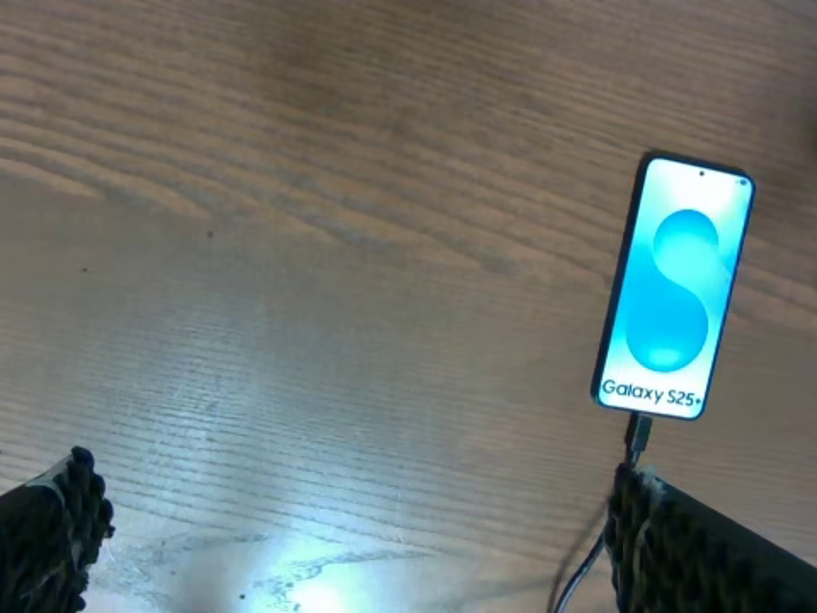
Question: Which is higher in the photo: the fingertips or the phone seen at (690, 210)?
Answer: The phone seen at (690, 210)

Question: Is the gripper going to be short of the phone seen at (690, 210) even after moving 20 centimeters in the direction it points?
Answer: Yes

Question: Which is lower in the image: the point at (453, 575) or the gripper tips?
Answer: The point at (453, 575)

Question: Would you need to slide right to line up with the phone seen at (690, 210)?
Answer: Yes

